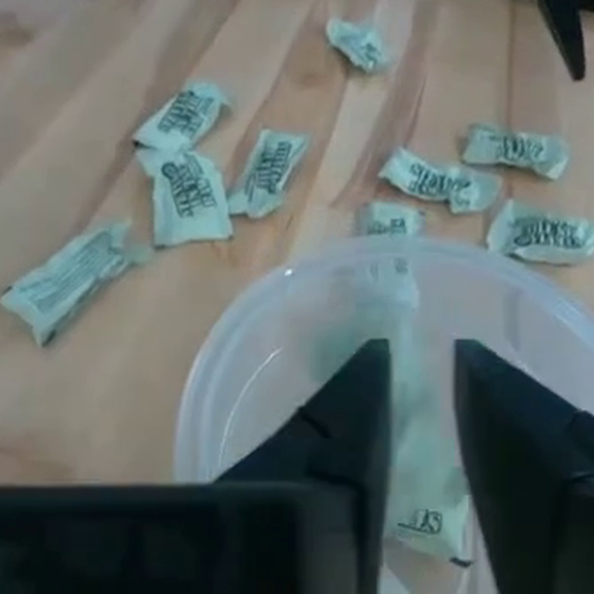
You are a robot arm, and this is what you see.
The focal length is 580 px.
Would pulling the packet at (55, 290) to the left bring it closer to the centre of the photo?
No
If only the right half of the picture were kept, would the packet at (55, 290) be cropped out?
Yes
